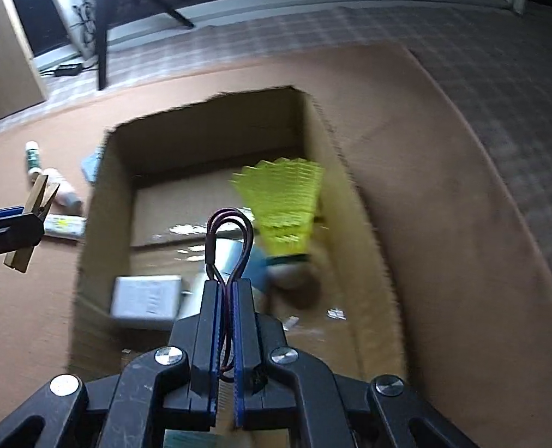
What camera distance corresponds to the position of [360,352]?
0.194m

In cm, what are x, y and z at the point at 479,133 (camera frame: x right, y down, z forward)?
(21.8, -8.9, 30.1)

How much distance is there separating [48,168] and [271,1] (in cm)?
43.6

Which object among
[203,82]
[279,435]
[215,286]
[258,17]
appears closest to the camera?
[215,286]

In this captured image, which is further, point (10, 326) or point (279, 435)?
point (10, 326)

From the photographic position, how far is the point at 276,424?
0.230 feet

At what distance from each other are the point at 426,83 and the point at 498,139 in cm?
10.8

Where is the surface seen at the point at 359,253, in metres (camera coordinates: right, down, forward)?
(0.049, 0.017, 0.192)

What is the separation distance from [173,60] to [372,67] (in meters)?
0.271

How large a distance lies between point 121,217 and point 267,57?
0.278 m

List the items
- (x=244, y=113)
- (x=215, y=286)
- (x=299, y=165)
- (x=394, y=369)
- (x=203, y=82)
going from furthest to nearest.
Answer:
(x=203, y=82), (x=244, y=113), (x=299, y=165), (x=394, y=369), (x=215, y=286)

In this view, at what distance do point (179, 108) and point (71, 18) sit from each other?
14.50 inches

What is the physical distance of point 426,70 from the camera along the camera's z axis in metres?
0.359

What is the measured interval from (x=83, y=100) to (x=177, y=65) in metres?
0.142

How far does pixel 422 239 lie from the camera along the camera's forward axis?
24.3 centimetres

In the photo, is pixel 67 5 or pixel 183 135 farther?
pixel 67 5

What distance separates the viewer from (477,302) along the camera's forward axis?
0.212 meters

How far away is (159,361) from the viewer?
0.244 feet

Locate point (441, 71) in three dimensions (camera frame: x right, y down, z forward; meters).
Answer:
(0.218, -0.187, 0.362)

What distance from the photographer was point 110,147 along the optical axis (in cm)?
24.3

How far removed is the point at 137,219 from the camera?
264mm

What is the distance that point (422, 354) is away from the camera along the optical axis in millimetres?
199

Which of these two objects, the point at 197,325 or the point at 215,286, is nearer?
the point at 197,325
